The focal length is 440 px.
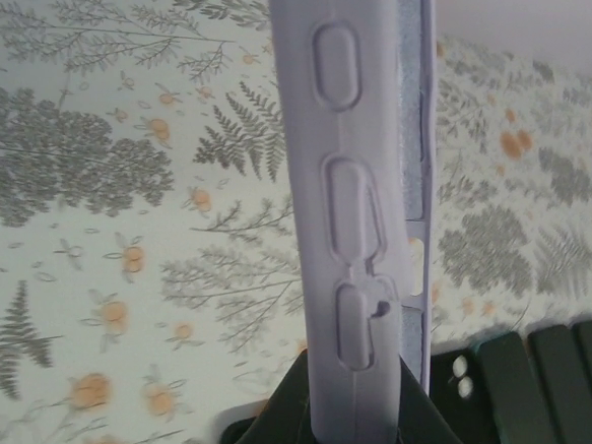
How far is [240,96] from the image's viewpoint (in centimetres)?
36.7

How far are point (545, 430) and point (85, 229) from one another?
42.2 cm

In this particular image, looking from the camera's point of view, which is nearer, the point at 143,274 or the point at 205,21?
the point at 143,274

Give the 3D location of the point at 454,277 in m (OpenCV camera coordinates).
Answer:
(0.154, 0.054, 0.413)

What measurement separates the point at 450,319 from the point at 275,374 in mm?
179

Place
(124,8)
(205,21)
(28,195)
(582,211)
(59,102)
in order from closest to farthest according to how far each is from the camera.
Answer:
1. (28,195)
2. (59,102)
3. (124,8)
4. (205,21)
5. (582,211)

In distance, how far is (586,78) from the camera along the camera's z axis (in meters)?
0.74

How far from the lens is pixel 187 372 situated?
27.9 centimetres

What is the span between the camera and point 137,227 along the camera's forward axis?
0.29m

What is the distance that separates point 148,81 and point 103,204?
0.10 metres

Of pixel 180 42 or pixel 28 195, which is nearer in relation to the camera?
pixel 28 195

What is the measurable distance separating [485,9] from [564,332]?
1.306 feet

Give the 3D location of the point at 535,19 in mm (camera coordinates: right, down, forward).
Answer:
(325, -275, 557)

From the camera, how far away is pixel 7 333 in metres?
0.25

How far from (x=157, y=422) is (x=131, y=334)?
0.05 metres

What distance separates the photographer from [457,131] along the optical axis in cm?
49.4

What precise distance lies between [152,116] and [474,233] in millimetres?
328

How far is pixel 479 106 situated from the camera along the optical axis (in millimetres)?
535

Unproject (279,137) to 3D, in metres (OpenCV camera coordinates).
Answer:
(-0.013, -0.071, 0.372)

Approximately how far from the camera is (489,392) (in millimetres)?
371

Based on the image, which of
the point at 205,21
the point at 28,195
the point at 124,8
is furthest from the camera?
the point at 205,21

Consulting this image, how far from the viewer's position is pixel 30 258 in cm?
26.3

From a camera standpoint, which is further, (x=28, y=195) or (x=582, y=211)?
(x=582, y=211)
